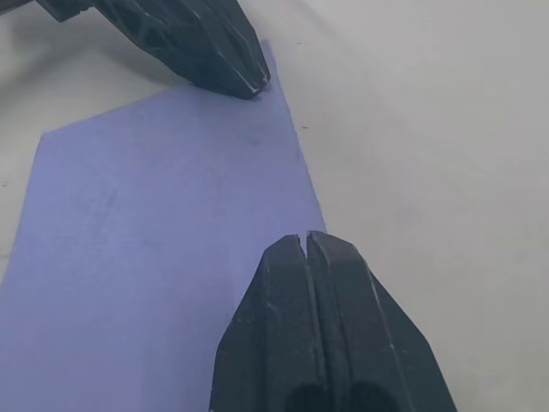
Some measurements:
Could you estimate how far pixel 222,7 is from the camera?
5.5in
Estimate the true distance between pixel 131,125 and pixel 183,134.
0.8in
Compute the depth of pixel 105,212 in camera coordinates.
4.7in
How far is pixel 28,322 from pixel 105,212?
1.3in
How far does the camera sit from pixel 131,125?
5.5in
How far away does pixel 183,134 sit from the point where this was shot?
5.3in
